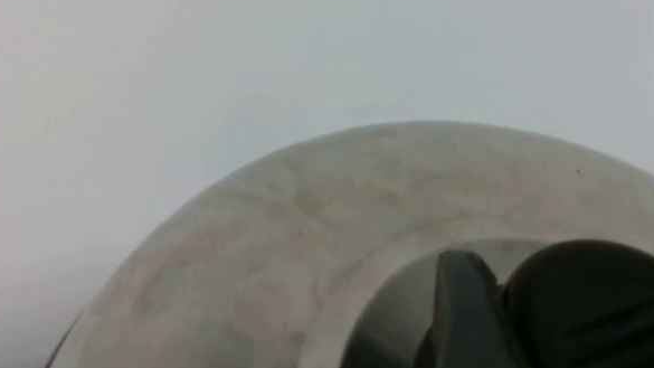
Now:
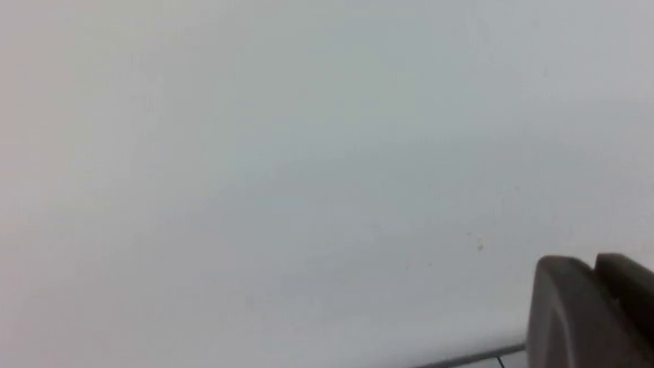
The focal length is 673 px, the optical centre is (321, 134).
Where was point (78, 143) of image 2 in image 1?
out of view
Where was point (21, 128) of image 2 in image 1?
out of view
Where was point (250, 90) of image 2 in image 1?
out of view
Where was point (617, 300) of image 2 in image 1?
on the gripper
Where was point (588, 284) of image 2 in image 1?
on the gripper
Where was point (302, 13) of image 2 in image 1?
out of view
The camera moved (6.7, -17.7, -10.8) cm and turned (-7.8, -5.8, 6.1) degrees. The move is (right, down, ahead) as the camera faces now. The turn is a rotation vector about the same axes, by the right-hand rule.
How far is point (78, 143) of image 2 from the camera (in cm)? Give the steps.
Same point in image 1: out of view, so can't triangulate
Estimated depth ≈ 40.2 cm
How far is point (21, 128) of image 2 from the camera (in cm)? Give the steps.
Same point in image 1: out of view, so can't triangulate
Estimated depth ≈ 38.8 cm
